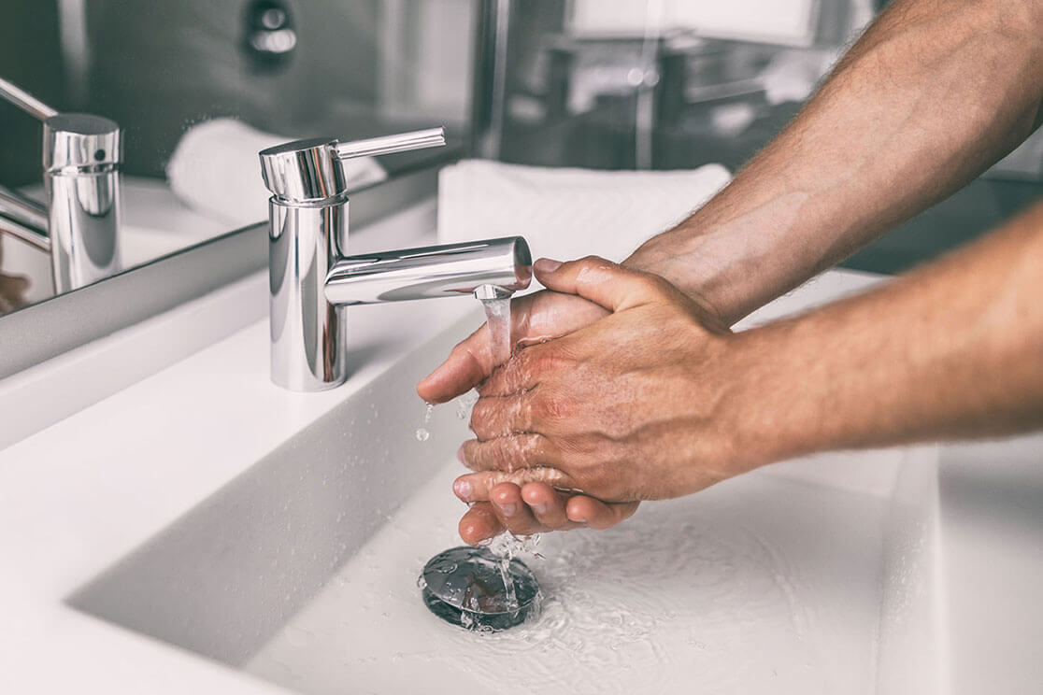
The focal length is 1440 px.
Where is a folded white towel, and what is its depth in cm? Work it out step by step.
Location: (567, 205)
Endpoints: (438, 207), (728, 180)
Size in the image = √((728 - 438)² + (207 - 180)²) = 291 px
True size ≈ 20.2 cm
Depth = focal length · true size / size in the image = 1440 · 20.2 / 291 = 100.0 cm
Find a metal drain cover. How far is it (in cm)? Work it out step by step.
Location: (478, 589)
Endpoints: (421, 576), (539, 603)
Size in the image = √((539 - 421)² + (603 - 576)²) = 121 px
True size ≈ 6.5 cm
Depth = focal length · true size / size in the image = 1440 · 6.5 / 121 = 77.4 cm
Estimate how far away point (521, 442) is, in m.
0.787
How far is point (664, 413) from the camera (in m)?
0.700
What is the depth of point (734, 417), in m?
0.658
